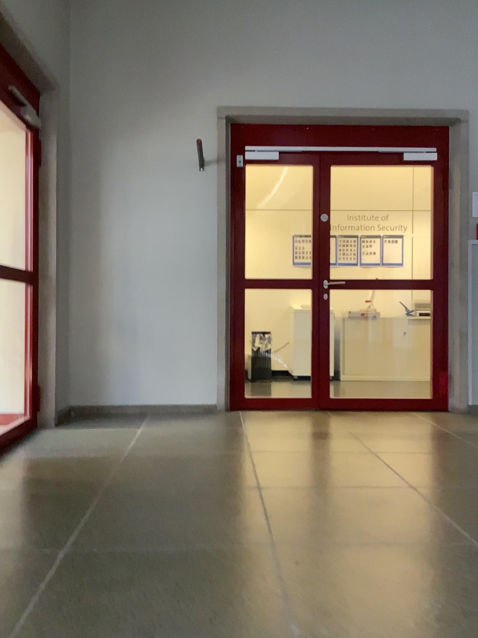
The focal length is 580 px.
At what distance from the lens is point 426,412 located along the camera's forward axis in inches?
184

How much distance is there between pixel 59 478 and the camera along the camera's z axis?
2.82m

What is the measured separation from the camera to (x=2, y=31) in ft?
9.87

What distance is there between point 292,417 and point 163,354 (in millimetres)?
1149

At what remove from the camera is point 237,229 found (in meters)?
4.77

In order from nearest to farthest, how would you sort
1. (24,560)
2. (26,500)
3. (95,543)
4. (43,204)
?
1. (24,560)
2. (95,543)
3. (26,500)
4. (43,204)

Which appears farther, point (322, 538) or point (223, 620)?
point (322, 538)

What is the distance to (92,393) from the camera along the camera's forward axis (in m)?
4.71

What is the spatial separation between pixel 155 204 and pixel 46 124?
1023 millimetres

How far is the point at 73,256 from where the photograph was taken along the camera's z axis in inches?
185

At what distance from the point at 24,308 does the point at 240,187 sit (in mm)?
1962

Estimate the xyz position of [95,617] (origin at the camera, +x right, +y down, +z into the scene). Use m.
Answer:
(-0.38, 0.79, 1.56)

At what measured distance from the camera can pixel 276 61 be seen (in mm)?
4871

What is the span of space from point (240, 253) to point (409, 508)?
111 inches

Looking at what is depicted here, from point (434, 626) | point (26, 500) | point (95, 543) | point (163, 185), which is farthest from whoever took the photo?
point (163, 185)

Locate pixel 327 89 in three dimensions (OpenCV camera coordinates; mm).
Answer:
(745, -1925, 4817)

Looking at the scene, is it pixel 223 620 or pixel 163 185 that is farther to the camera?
pixel 163 185

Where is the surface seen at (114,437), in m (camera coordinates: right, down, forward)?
(-0.81, 0.77, 3.78)

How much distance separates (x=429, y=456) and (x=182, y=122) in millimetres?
3187

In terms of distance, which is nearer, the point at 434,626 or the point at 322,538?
the point at 434,626

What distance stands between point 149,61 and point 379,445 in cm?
354

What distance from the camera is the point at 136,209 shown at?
4.70 m

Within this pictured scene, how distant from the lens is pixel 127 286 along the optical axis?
15.4 feet
